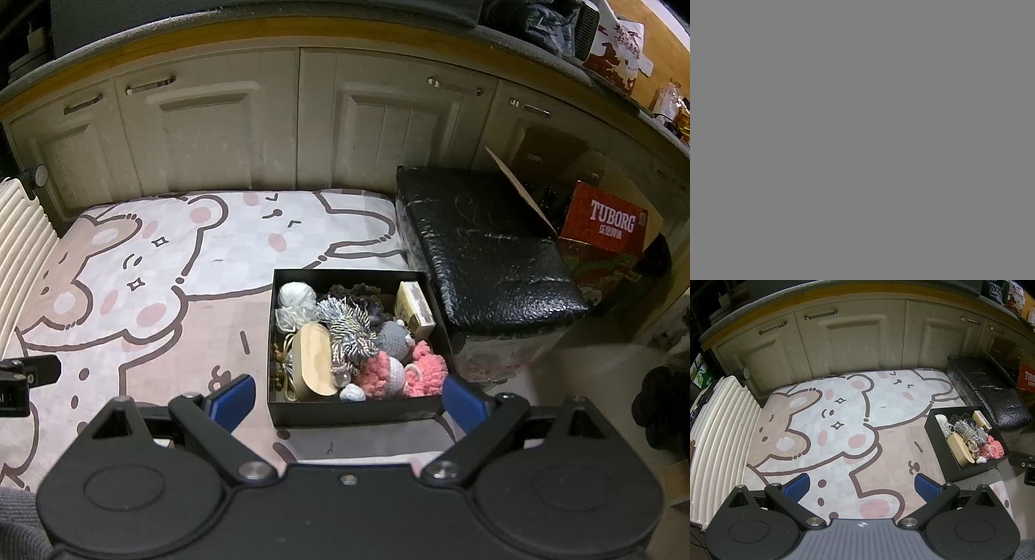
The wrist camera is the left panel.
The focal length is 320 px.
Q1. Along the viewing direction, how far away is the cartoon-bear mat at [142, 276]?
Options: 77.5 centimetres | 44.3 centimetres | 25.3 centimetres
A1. 44.3 centimetres

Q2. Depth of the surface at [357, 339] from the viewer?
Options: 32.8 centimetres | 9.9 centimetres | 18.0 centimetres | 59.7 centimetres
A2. 32.8 centimetres

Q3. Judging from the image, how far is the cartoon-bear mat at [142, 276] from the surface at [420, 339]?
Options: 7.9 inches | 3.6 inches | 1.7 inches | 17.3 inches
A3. 17.3 inches

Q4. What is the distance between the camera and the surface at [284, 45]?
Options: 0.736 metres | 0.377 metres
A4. 0.377 metres

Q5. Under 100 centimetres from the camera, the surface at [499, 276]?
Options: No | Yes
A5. Yes

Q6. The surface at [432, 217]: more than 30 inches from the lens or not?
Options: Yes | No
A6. No

